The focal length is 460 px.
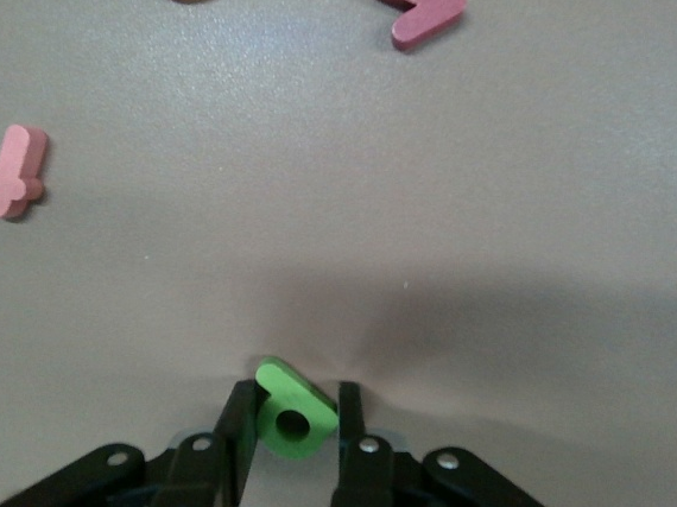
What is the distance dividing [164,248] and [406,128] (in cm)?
9.0

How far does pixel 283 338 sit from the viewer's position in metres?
0.158

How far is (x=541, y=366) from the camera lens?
6.04 inches

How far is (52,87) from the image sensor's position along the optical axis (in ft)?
0.493

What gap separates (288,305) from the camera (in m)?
0.156

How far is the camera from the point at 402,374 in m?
0.157

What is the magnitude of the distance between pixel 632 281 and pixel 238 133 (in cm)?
13.5

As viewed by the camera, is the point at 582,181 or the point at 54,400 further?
the point at 54,400

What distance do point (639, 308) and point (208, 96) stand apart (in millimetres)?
155

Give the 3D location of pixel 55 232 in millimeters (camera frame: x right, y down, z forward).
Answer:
(-99, -7, 158)

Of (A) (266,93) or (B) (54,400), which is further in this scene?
(B) (54,400)

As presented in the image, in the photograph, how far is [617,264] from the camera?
147 millimetres

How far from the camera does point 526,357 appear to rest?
0.503 feet

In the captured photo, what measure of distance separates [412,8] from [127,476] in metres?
0.145

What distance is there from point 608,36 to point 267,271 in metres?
0.128

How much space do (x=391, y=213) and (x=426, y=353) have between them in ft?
0.159

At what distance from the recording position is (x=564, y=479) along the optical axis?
15.8cm

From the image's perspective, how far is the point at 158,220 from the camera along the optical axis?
155 millimetres

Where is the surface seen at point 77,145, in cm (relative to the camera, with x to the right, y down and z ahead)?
(-8.9, -3.7, 15.3)

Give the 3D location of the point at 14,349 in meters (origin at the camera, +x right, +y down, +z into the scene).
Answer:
(-0.118, 0.035, 0.165)
